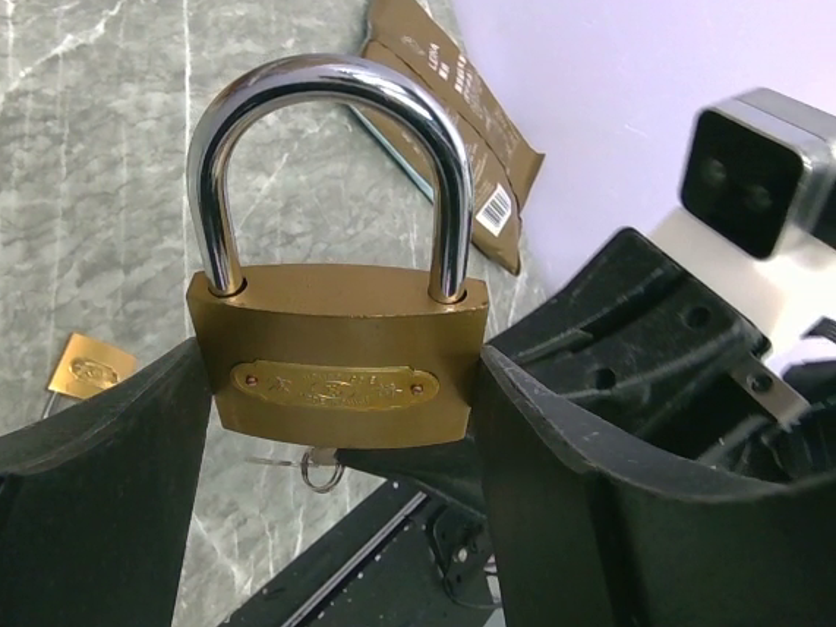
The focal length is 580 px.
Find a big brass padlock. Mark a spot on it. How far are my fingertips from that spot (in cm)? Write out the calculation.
Where the fingertips would meet: pixel (345, 356), depth ≈ 14.9 cm
Big brass padlock: pixel (330, 356), depth ≈ 12.9 cm
Forward = object depth − fingertip depth = 12.9 − 14.9 = -2.0 cm
Right of the fingertips ≈ -0.3 cm
Down from the fingertips ≈ -0.2 cm
Distance = √(forward² + right² + down²) = √((-2.0)² + (-0.3)² + (-0.2)²) = 2.0 cm
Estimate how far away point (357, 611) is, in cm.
40.1
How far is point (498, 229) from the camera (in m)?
0.597
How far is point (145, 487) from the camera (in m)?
0.100
